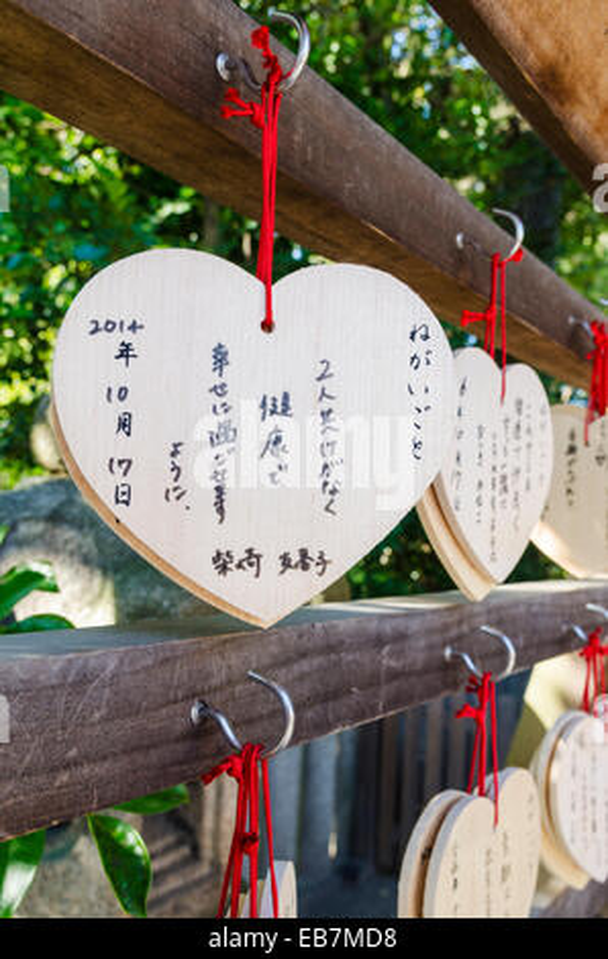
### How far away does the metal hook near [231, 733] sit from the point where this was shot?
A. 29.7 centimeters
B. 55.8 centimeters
A.

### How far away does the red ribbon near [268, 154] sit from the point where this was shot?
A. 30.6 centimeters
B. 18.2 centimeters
A.

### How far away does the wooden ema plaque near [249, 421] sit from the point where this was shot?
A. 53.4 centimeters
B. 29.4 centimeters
B.

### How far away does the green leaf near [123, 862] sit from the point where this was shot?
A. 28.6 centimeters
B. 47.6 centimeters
B.

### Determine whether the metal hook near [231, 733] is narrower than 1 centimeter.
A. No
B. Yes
A.

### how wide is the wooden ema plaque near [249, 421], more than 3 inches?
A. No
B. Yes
B.

